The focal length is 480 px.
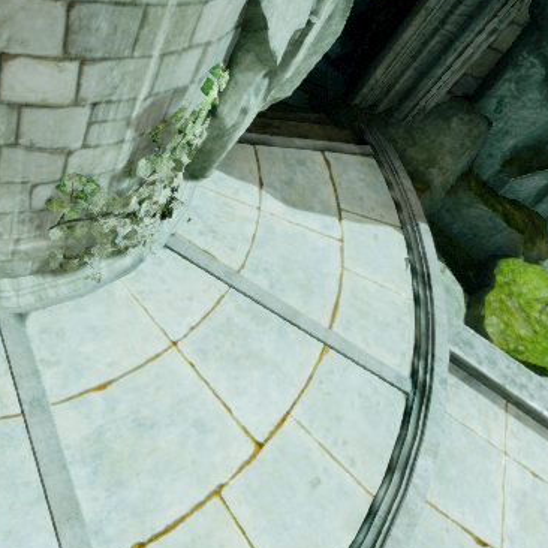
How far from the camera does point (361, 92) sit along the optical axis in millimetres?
9470

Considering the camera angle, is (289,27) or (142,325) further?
(142,325)

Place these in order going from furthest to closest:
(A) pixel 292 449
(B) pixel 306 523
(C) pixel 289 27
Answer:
(A) pixel 292 449
(B) pixel 306 523
(C) pixel 289 27

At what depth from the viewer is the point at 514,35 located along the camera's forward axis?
26.7ft

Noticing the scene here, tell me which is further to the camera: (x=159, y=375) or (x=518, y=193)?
(x=518, y=193)

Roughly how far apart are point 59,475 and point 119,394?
2.93ft

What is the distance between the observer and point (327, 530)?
508cm

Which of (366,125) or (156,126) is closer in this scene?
(156,126)

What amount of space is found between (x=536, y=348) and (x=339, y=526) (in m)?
5.79

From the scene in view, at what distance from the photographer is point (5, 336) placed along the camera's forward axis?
4435mm

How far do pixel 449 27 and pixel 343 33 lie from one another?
5.42m

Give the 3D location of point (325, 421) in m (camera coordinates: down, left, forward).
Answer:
(1.68, -0.56, 5.74)

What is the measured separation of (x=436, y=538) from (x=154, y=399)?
3.54 m

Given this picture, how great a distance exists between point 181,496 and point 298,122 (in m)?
6.81

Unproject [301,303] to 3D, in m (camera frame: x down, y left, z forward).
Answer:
(0.37, -0.34, 6.52)

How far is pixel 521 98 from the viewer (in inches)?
333

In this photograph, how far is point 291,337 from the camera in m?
6.13

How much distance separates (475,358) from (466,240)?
11.7ft

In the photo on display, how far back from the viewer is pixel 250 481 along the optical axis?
495 centimetres

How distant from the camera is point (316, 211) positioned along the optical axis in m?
7.68

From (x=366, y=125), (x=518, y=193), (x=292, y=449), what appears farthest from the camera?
(x=518, y=193)

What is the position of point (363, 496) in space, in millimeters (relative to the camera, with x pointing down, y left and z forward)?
(2390, -927, 5479)

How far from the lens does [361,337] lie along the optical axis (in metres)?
6.70
